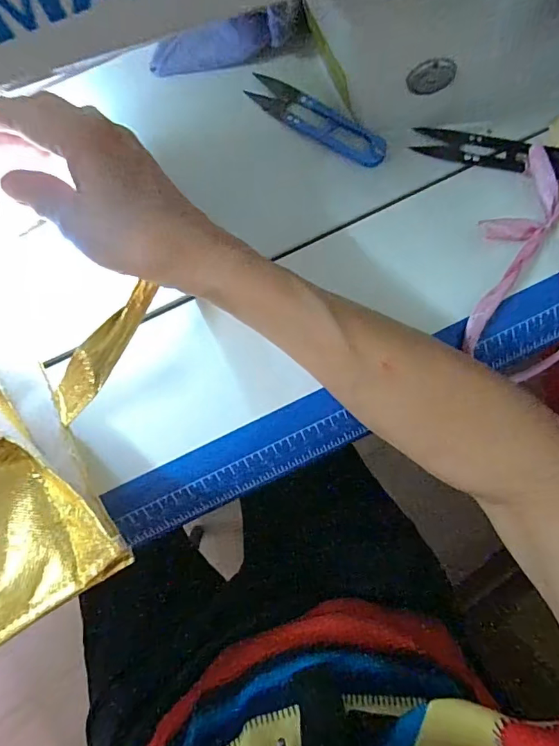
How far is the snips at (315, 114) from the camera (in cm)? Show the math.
Edge pixels: (244, 91), (380, 164)
Real span ≈ 10.1 cm
Apparent span = √((380 − 244)² + (164 − 91)²) = 154 px
Focal length ≈ 460 px
Depth = focal length × real span ÷ apparent span = 460 × 10.1 ÷ 154 = 30.2 cm
